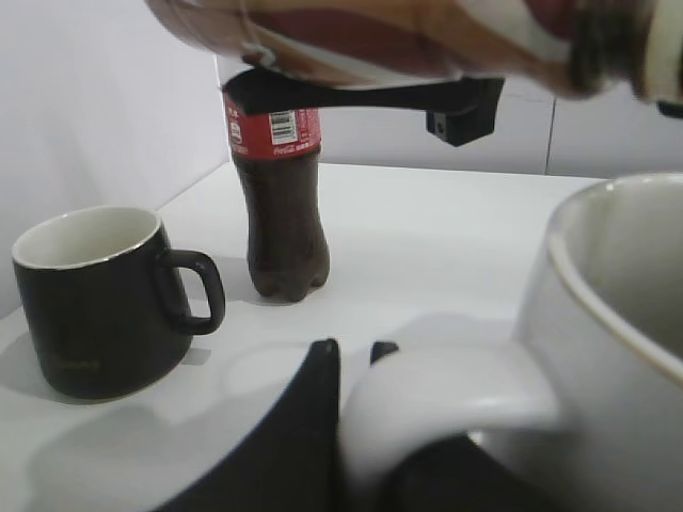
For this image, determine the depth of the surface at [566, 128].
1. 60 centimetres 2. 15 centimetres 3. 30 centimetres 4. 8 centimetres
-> 1
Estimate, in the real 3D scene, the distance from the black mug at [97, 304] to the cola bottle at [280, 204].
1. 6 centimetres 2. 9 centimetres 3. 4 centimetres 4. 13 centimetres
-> 4
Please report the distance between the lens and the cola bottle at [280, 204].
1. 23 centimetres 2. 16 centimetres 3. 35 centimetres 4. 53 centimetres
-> 3
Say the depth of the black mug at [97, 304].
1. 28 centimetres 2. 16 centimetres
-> 1
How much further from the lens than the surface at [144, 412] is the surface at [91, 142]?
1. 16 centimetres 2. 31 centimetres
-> 1
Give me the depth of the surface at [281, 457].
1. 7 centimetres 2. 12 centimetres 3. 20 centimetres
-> 1
